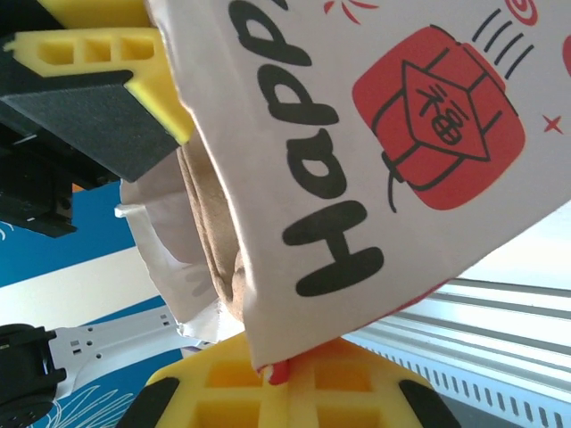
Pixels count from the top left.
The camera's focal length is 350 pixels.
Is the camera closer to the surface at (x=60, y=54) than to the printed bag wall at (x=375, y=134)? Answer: no
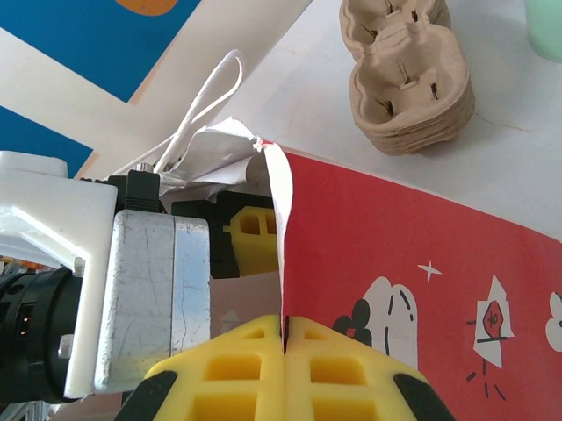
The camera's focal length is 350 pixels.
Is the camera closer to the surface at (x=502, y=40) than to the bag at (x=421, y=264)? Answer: no
